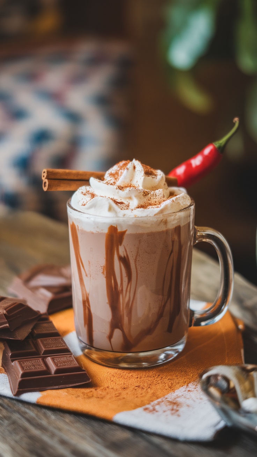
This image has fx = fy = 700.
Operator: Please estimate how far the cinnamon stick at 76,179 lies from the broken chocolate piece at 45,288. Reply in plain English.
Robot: From the cinnamon stick at 76,179 to the broken chocolate piece at 45,288 it is 10 cm.
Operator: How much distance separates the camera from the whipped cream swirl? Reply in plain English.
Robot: The whipped cream swirl has a depth from the camera of 43 cm.
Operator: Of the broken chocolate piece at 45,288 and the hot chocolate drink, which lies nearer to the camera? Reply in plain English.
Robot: Of the hot chocolate drink and the broken chocolate piece at 45,288, the one nearer the lens is the hot chocolate drink.
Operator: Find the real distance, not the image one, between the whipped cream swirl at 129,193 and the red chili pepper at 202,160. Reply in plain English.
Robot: The estimated distance from the red chili pepper at 202,160 to the whipped cream swirl at 129,193 is 9 cm.
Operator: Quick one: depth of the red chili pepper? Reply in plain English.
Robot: The distance between the lens and the red chili pepper is 50 cm.
